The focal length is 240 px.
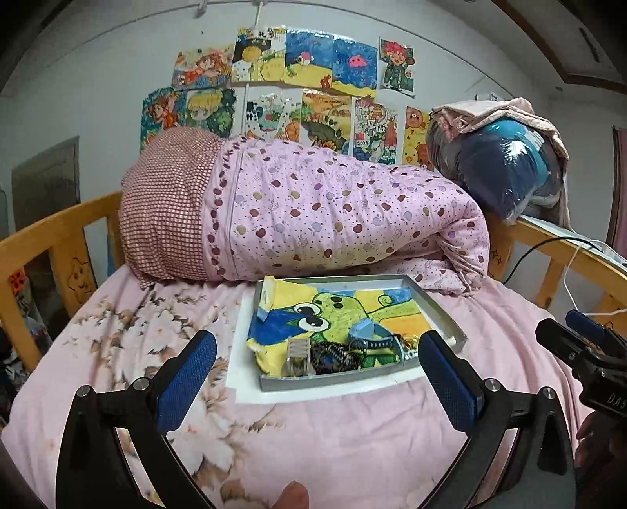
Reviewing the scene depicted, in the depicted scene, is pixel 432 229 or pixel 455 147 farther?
pixel 455 147

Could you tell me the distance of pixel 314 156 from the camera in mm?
561

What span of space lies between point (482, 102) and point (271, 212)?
73.4 cm

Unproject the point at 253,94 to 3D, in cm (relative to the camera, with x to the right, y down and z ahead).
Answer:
(-28.8, -80.0, 90.3)

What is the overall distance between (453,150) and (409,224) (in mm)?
401

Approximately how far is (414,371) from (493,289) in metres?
0.365

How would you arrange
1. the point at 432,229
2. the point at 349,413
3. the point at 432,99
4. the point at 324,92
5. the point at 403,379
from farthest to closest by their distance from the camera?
1. the point at 432,99
2. the point at 324,92
3. the point at 432,229
4. the point at 403,379
5. the point at 349,413

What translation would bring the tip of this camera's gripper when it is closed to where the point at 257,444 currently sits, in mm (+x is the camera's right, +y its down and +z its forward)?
(-64, 168, 79)

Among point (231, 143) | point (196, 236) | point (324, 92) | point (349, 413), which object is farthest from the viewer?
point (324, 92)

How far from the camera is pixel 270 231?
0.459m

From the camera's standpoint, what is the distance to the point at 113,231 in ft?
1.622

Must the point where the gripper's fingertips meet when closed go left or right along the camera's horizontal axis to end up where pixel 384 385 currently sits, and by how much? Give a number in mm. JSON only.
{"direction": "right", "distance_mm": 101}

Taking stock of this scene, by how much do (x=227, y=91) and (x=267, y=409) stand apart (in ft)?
3.995

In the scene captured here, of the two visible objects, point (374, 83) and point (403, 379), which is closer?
point (403, 379)

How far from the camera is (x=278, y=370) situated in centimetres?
31.8

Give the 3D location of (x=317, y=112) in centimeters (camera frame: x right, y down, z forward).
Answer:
(1.3, -74.3, 101.2)

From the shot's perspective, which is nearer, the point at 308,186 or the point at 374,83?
the point at 308,186

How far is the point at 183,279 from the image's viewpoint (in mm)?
524

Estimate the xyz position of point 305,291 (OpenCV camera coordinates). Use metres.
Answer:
(-0.019, 0.057, 0.505)

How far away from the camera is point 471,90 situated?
3.555 feet

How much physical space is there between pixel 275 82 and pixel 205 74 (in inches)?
13.83

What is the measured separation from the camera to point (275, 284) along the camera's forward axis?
479 mm

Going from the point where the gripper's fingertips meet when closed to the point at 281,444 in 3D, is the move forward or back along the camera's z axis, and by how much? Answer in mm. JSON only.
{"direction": "forward", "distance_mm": 84}

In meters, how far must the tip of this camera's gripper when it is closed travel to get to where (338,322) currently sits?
0.316

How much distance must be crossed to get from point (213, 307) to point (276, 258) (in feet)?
0.527

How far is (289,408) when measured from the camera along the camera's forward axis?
26.6cm

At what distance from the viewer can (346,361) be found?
31.9 cm
